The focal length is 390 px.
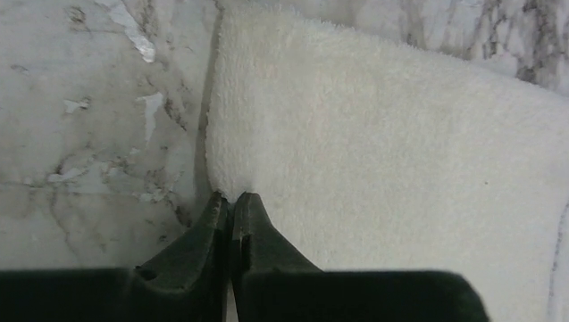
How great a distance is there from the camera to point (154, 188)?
14.3 cm

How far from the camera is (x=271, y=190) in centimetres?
16.0

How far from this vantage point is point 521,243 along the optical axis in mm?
246

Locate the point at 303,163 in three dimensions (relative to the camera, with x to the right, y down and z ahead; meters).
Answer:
(0.008, 0.001, 0.165)

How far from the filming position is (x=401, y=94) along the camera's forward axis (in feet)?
0.593

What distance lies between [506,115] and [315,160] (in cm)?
12.0

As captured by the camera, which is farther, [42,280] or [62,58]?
[62,58]

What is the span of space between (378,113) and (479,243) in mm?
107

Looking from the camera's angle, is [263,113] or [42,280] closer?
[42,280]

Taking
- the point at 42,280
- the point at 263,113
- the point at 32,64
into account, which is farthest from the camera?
the point at 263,113

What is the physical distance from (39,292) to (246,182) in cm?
12.3

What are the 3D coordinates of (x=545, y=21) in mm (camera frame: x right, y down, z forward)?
(156, -84, 242)

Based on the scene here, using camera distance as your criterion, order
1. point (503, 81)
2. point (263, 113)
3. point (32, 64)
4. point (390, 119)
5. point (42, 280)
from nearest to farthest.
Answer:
point (42, 280) → point (32, 64) → point (263, 113) → point (390, 119) → point (503, 81)

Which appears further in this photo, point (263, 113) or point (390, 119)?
point (390, 119)

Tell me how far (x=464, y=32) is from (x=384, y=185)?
0.314ft

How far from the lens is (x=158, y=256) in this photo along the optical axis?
0.085 metres

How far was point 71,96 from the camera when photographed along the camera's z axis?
0.412ft

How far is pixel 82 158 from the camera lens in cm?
13.0

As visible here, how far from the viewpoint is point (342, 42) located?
0.164m

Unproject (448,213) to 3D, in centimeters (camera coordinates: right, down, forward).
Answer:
(8.6, 2.8, 21.1)

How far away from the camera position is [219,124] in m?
0.150

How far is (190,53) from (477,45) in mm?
159
